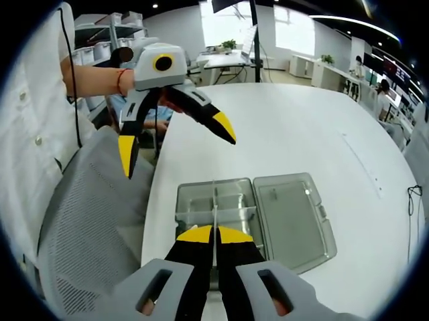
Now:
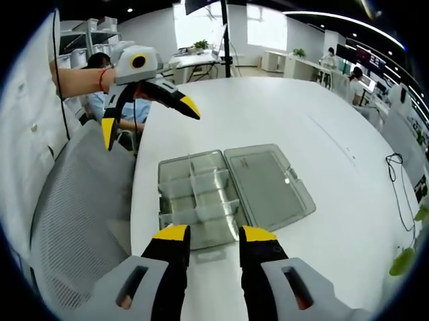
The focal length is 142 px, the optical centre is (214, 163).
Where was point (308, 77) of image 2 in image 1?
[335, 86]
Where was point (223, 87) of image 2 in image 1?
[253, 95]
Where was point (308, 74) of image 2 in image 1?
[335, 82]
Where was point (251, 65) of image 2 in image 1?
[279, 68]
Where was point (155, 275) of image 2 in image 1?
on the gripper
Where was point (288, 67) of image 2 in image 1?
[316, 73]
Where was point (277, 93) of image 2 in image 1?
[310, 105]
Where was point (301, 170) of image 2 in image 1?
[329, 204]
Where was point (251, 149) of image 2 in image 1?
[283, 178]
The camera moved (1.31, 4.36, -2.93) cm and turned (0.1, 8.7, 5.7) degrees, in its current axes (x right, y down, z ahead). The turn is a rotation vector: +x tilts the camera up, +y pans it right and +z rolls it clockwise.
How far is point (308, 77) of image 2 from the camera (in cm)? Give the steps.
Same point in image 1: (335, 86)
Lens distortion: too large to triangulate
Depth: about 270.1 cm
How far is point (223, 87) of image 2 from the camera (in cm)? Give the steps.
Same point in image 1: (253, 95)
Lens distortion: too large to triangulate
Depth: about 59.9 cm
